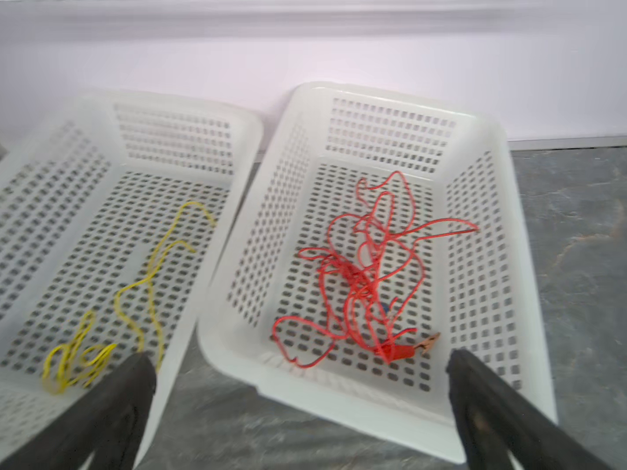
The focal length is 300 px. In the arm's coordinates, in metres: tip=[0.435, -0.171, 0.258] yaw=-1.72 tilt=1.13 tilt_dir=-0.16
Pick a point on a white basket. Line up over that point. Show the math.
White basket: at (349, 133)
Going straight down, the gripper lands at: (286, 426)
Offset right in the image: about 0.089 m
Offset up in the image: about 0.327 m
Image right, in the arm's axes = (cos(yaw), sin(yaw)) = (cos(-1.72), sin(-1.72)) = (-0.149, -0.989)
Image up, in the arm's axes = (-sin(yaw), cos(yaw)) = (0.989, -0.149)
Move = offset right * image right + offset up * image up = 0.089 * (-0.149, -0.989) + 0.327 * (0.989, -0.149) = (0.310, -0.137) m
New position = tip + move = (0.435, -0.171) + (0.310, -0.137) = (0.745, -0.308) m
Distance to move = sqrt(0.310^2 + (-0.137)^2) = 0.339 m
Lined up before moving (within 0.02 m)? 0.339 >= 0.02, so no
